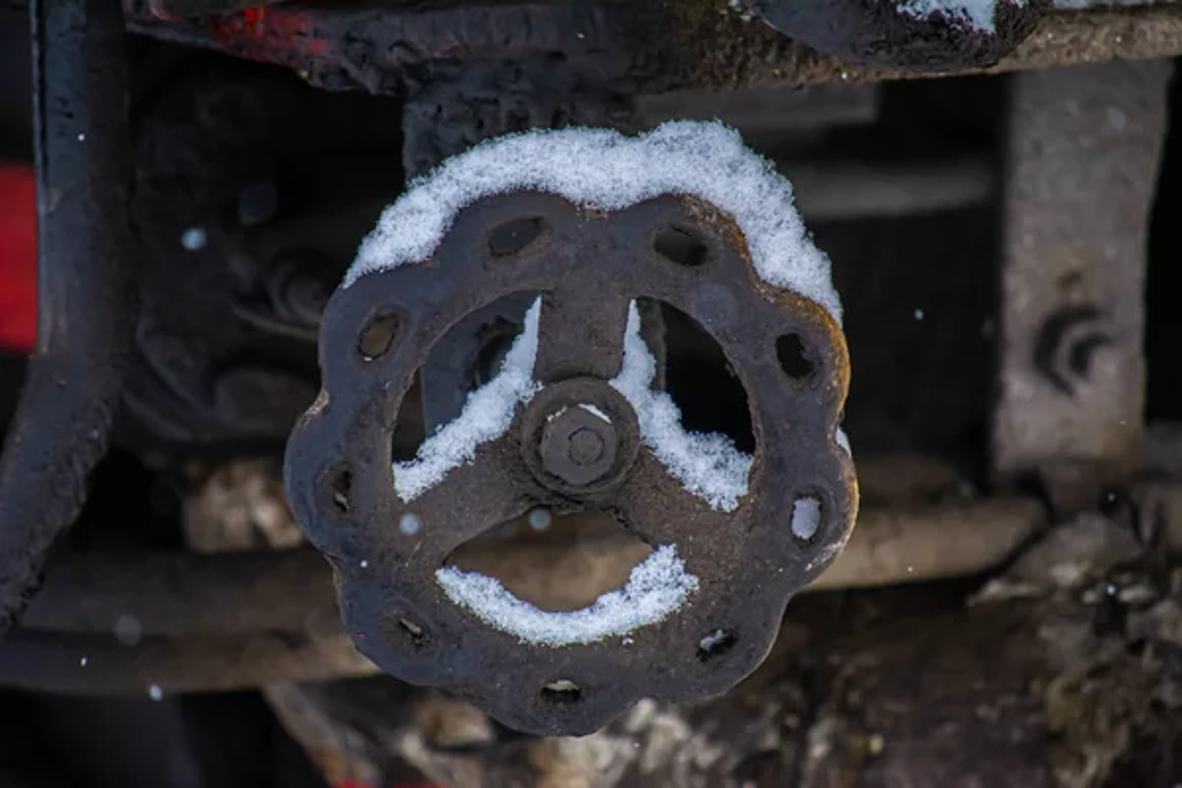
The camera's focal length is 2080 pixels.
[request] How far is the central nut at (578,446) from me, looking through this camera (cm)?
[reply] roughly 49.9 centimeters
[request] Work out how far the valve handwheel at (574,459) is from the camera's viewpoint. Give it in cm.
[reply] roughly 50.0 centimeters
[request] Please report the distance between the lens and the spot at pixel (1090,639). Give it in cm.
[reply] roughly 71.9 centimeters
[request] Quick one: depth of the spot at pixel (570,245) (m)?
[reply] roughly 0.492 meters
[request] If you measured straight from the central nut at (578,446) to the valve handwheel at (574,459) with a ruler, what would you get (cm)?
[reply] roughly 0.4 centimeters
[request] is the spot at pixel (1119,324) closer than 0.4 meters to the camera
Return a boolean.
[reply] false
